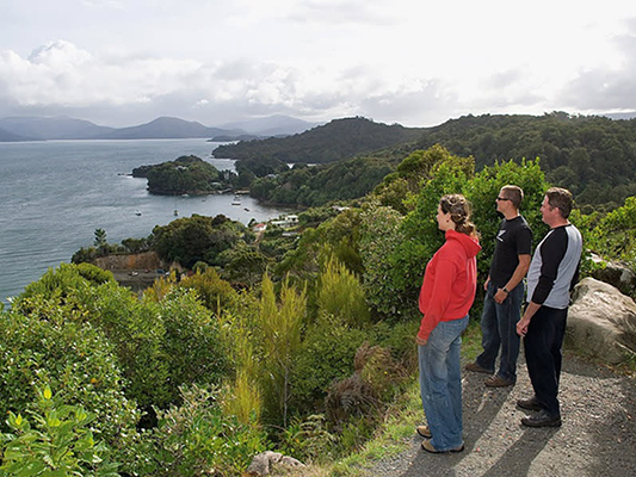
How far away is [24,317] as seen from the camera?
444 centimetres

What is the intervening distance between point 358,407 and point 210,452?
6.12 ft

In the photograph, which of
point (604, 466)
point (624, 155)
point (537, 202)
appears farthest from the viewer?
point (624, 155)

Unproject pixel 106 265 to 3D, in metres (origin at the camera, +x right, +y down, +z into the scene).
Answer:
(-23.35, 2.97, 54.11)

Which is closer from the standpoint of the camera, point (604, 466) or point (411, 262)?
point (604, 466)

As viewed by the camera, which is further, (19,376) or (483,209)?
(483,209)

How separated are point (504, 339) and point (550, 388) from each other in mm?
725

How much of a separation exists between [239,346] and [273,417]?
95 cm

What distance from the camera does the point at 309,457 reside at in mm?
4187

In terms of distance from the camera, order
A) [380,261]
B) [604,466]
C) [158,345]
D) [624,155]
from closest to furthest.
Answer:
[604,466], [158,345], [380,261], [624,155]

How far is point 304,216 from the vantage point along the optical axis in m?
69.0

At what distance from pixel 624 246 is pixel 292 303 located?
578 cm

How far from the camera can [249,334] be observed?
6.43 meters

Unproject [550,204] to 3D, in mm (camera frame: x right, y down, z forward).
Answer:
(1751, -256, 3714)

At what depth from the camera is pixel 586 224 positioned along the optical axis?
260 inches

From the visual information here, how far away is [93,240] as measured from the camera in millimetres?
66988

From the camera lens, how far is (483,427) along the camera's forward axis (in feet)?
13.3

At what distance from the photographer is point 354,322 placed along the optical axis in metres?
7.52

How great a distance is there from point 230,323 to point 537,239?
4.12m

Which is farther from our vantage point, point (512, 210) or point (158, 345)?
point (158, 345)

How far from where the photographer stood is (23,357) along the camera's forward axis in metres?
3.80

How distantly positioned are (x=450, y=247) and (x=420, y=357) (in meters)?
0.87

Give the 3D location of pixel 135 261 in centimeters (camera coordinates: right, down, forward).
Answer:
(-2113, 270, 5670)
